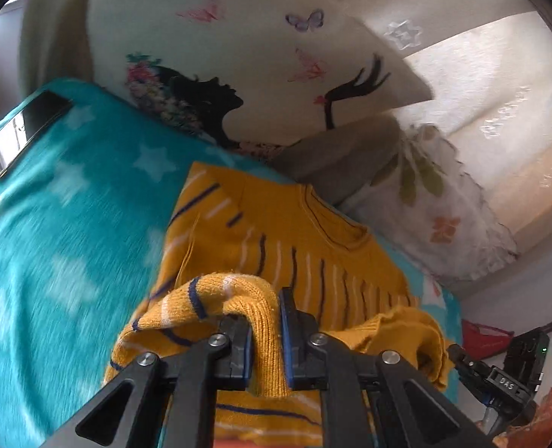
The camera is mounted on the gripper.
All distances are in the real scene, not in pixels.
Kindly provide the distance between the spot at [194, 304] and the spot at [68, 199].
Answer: It comes to 0.198 meters.
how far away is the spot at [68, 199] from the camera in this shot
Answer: Estimated at 0.168 meters.
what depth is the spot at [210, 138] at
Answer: Approximately 0.282 meters.
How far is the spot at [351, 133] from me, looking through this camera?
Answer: The camera is 0.322 meters from the spot at [351, 133].
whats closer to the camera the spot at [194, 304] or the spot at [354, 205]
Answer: The spot at [194, 304] is the nearer one.
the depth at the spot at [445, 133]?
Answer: The depth is 0.238 meters.
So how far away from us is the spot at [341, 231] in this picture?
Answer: Its depth is about 0.340 meters.
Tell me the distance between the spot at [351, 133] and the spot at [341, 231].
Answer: About 0.151 meters, straight-line.
